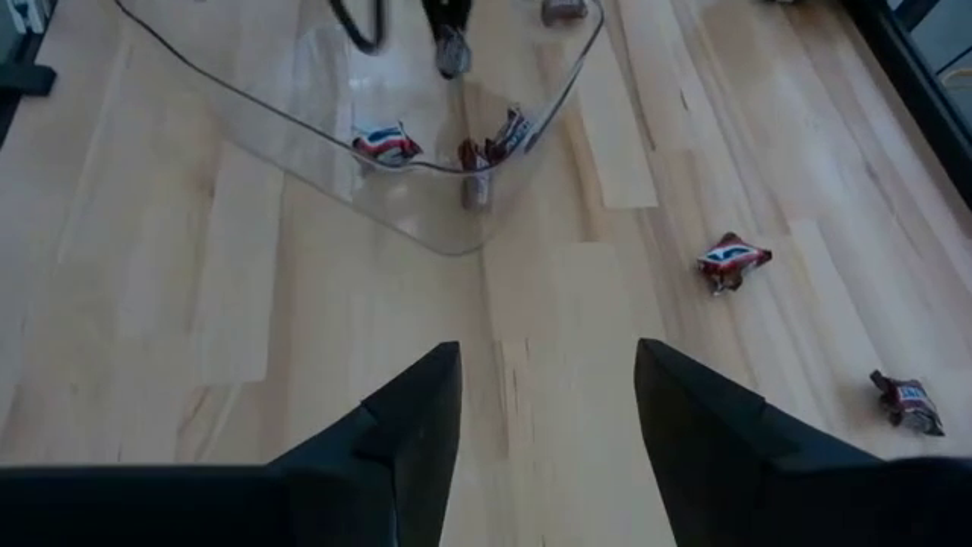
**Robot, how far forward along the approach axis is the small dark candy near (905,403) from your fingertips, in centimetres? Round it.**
15

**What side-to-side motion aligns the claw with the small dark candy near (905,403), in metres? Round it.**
0.23 right

